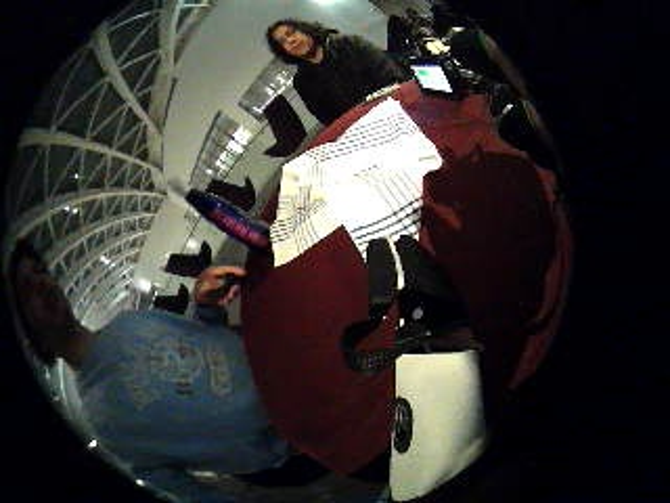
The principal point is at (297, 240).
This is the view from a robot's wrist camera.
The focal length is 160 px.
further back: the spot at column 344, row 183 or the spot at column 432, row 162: The spot at column 344, row 183.
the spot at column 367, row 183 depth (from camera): 21.7 cm.
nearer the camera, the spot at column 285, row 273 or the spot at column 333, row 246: The spot at column 333, row 246.
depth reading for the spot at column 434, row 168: 15.0 cm.
